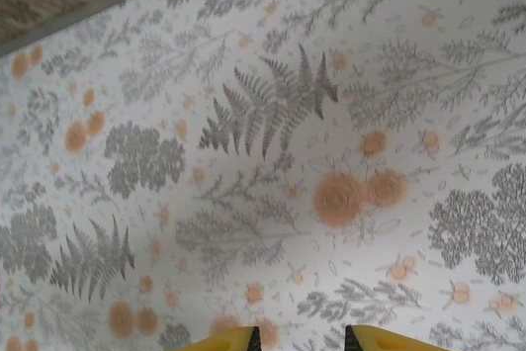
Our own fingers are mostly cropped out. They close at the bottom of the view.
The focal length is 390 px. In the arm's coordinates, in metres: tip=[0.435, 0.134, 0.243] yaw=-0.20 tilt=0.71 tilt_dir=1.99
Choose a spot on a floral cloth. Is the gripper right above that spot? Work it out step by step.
Floral cloth: at (277, 187)
Spot straight below the gripper: (433, 273)
Error right in the picture ≈ -0.132 m
Error up in the picture ≈ 0.078 m
Picture right, in the arm's axes = (cos(yaw), sin(yaw)) = (cos(-0.20), sin(-0.20)) = (0.980, -0.199)
Picture up, in the arm's axes = (-sin(yaw), cos(yaw)) = (0.199, 0.980)
Move = error right * picture right + error up * picture up = -0.132 * (0.980, -0.199) + 0.078 * (0.199, 0.980) = (-0.114, 0.103) m
New position = tip + move = (0.435, 0.134) + (-0.114, 0.103) = (0.321, 0.237) m
Distance to move = sqrt((-0.114)^2 + 0.103^2) = 0.154 m
Lined up (within 0.02 m)? 0.154 >= 0.02, so no
